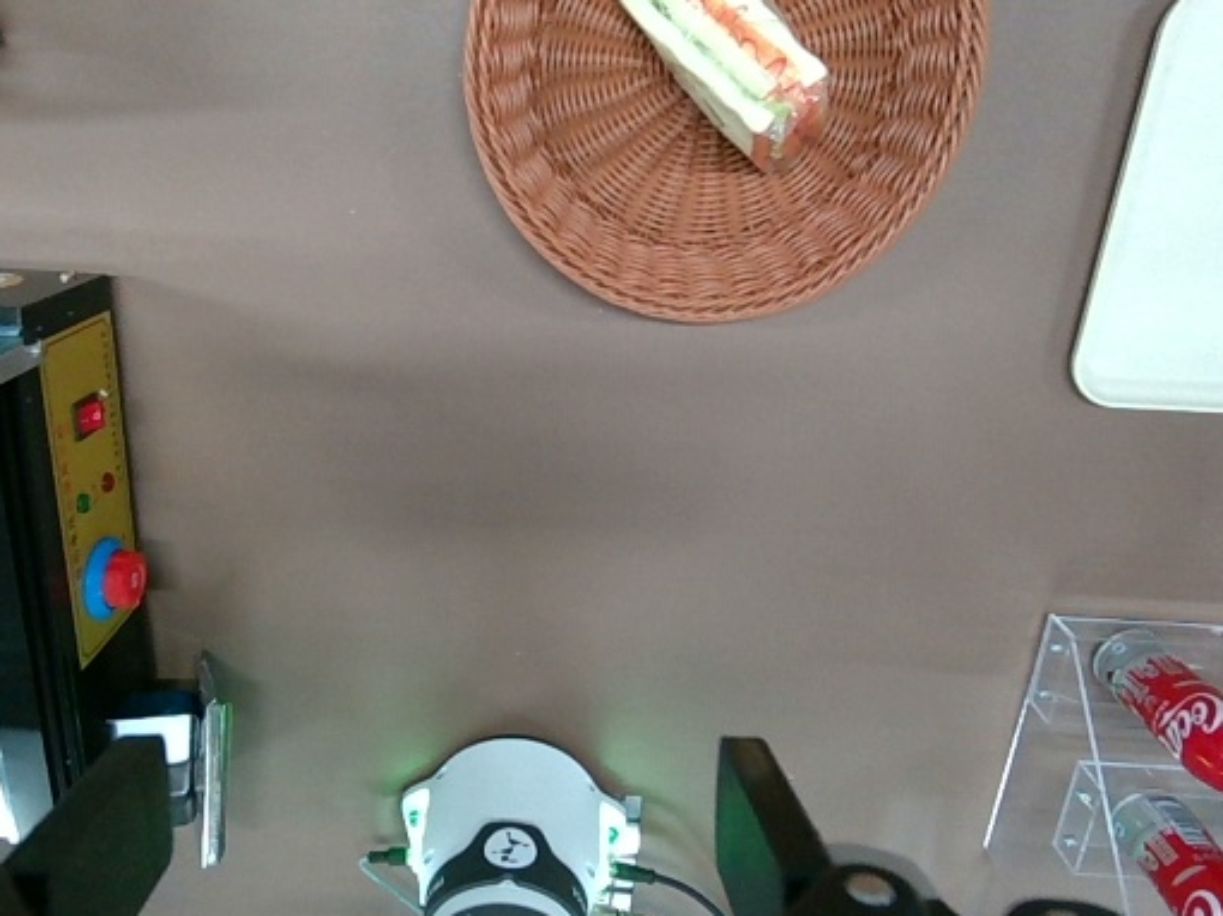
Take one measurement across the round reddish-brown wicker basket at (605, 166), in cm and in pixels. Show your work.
Physical size ≈ 29.1 cm
Edges: (466, 93), (977, 93)
Apparent size = 977 - 466 = 511 px
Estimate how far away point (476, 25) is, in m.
0.528
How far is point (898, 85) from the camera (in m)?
0.557
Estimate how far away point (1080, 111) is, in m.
0.576
